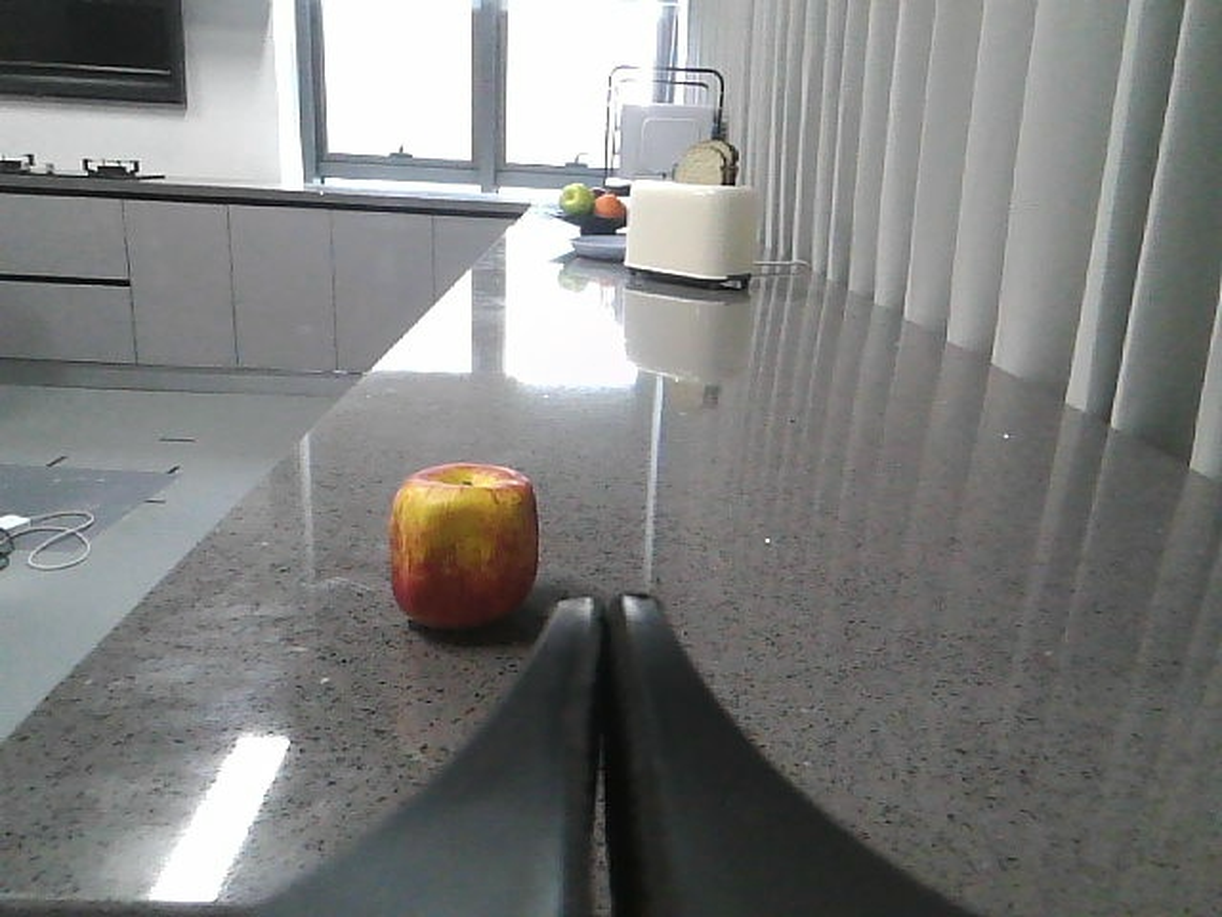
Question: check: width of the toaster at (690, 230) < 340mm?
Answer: yep

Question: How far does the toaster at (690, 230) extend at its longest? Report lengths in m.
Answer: I make the toaster at (690, 230) about 0.243m.

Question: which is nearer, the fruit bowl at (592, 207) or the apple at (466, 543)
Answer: The apple, I think.

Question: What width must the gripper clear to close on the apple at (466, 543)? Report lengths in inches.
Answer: I'd put it at 2.6in.

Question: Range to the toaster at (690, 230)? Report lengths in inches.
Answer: Its depth is about 63.7in.

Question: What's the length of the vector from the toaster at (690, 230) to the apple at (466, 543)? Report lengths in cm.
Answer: Roughly 129.1cm in a straight line.

